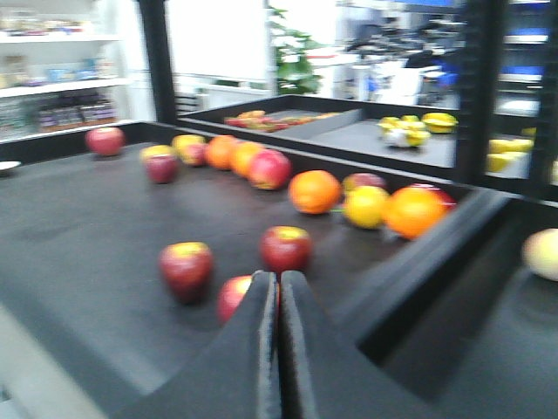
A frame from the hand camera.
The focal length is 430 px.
Input: How much jaw opening does the yellow fruit at x=364, y=202 require?
(A) 15.2 cm
(B) 7.2 cm
Output: B
Input: Is the dark red apple at x=185, y=262 small enough across to fit a 4 cm opening?
(A) Yes
(B) No
Output: B
Input: Let me know the depth of the orange at x=315, y=189.
(A) 86.3 cm
(B) 203.9 cm
(C) 132.7 cm
(D) 313.5 cm
Output: A
Input: what is distance of the yellow fruit at x=364, y=202 to the camera
(A) 79.6 cm
(B) 116.1 cm
(C) 169.4 cm
Output: A
Input: Checking: how far is the dark red apple at x=185, y=262 from my camera right now?
(A) 26.8 cm
(B) 57.0 cm
Output: B
